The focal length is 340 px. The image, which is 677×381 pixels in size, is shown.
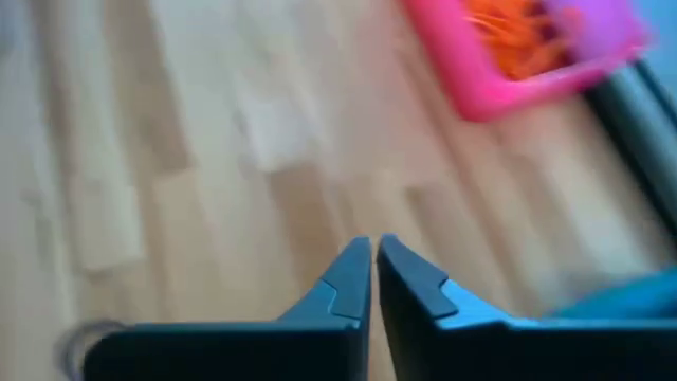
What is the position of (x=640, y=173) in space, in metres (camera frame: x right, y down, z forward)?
(0.234, -0.015, 0.270)

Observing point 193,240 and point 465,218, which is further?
point 465,218

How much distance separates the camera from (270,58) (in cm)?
27.3

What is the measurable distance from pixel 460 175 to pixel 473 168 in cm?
1.2

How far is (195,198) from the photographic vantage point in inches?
9.28

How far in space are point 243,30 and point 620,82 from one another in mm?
311

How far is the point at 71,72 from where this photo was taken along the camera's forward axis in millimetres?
251

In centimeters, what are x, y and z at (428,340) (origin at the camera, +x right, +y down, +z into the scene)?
(1.5, 2.6, 6.0)

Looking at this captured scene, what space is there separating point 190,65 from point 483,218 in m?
0.251

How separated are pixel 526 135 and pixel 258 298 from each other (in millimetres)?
241

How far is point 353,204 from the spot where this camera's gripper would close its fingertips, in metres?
0.138

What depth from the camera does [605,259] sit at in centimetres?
25.6

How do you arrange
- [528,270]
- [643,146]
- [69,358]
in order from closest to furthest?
[69,358], [528,270], [643,146]

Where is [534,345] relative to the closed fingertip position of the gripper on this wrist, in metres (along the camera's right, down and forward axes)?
(0.009, -0.003, -0.075)

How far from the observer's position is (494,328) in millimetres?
40

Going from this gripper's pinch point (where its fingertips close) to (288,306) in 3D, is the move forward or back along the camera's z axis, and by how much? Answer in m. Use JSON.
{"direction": "forward", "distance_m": 0.114}

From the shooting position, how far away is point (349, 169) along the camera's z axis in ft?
0.834

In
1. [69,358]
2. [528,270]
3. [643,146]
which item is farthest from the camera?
[643,146]

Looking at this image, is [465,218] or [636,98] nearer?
[465,218]

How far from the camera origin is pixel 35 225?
0.718 ft

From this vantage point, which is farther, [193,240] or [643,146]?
[643,146]

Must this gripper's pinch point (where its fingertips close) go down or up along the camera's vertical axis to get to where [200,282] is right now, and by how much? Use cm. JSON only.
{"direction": "down", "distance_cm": 4.0}

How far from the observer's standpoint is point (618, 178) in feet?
0.909

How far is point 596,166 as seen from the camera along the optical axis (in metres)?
0.278

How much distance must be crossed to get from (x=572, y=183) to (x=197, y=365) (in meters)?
0.308

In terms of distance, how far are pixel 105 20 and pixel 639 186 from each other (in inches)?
17.49

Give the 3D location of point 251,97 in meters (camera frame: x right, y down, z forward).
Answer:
(-0.072, -0.071, 0.261)
